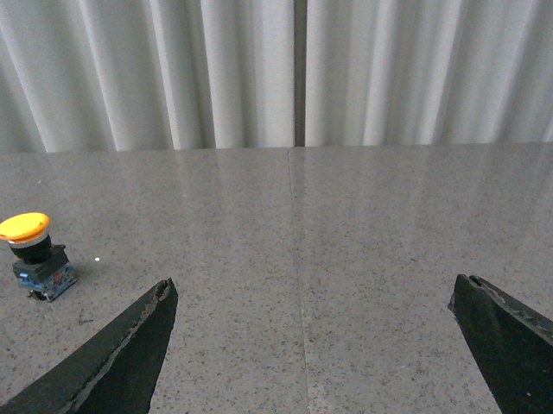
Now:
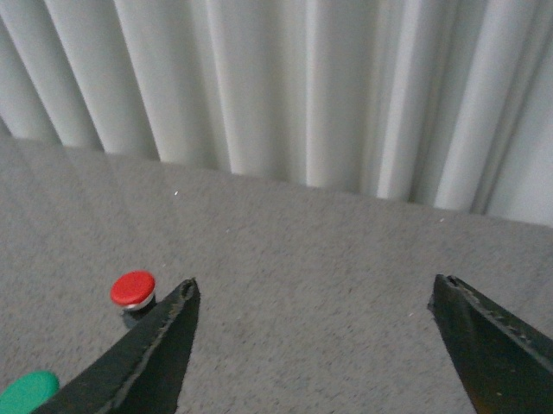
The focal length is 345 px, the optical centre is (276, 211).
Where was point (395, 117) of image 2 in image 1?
[167, 80]
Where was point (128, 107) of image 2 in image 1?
out of view
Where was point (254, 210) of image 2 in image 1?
[65, 167]
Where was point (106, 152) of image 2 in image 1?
out of view
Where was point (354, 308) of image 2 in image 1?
[144, 199]
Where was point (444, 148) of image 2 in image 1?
[209, 102]
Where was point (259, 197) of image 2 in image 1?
[71, 160]
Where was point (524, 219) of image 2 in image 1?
[273, 145]
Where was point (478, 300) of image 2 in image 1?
on the gripper
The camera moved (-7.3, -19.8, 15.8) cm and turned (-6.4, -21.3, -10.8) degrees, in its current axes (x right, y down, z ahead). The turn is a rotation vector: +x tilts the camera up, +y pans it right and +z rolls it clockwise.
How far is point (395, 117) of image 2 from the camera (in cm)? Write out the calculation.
Match in image 1: (167, 80)
Lens distortion: small
Corrected for the turn = (167, 80) rotated by (6.4, 21.3, 10.8) degrees = (326, 32)
Shift in y = 32 - 117 = -85 px
Pixels from centre = 32 - 211 = -179 px
Depth = (focal length * move down - pixels from centre * move ahead) / shift = (345 * (-19.8) - (-179) * 15.8) / (-85) = (-6831 - (-2828.2)) / (-85) = -4002.8 / (-85) = 47.1 cm
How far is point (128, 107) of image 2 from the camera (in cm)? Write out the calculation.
Match in image 1: out of view, so can't triangulate
Estimated depth ~ 65.0 cm
